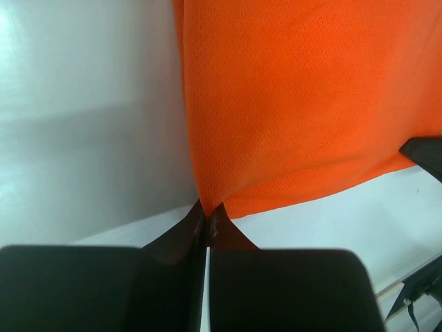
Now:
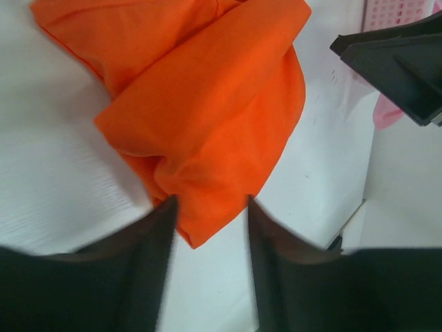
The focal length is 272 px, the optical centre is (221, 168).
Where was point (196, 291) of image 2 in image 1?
hidden
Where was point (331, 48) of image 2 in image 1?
out of view
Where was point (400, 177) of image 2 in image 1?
out of view
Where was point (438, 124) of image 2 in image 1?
out of view
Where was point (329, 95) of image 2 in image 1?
out of view
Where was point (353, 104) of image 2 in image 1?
out of view
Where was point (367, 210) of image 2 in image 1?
out of view
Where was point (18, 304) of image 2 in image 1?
on the gripper
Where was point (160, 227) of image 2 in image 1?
on the gripper
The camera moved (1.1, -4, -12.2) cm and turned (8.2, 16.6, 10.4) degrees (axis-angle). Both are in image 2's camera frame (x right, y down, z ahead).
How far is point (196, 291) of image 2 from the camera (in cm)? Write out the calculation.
Same point in image 1: hidden, so can't triangulate
Depth by eye: about 32.1 cm
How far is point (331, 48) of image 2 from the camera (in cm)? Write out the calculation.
Same point in image 1: out of view, so can't triangulate
Depth by eye: about 25.2 cm
